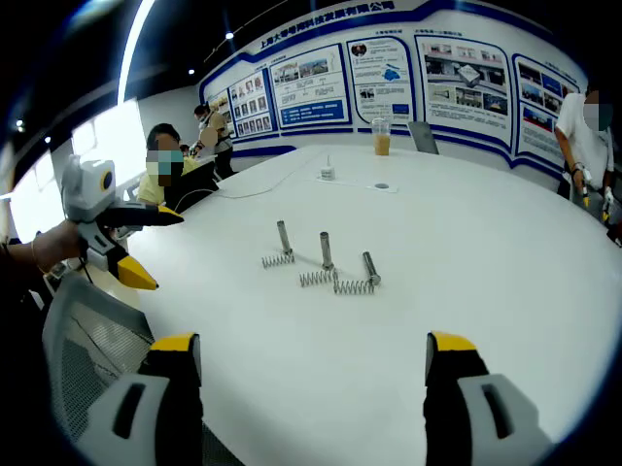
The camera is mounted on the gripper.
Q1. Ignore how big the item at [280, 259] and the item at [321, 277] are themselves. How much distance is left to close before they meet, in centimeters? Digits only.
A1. 4

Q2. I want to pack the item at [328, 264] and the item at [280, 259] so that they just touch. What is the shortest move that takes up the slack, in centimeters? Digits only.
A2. 5

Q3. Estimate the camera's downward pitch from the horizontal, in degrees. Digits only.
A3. 33

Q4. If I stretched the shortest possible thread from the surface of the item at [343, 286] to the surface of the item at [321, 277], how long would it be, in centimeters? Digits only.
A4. 1

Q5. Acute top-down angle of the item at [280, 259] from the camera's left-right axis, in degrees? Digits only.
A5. 5

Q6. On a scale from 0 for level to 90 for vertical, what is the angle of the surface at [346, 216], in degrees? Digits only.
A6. 0

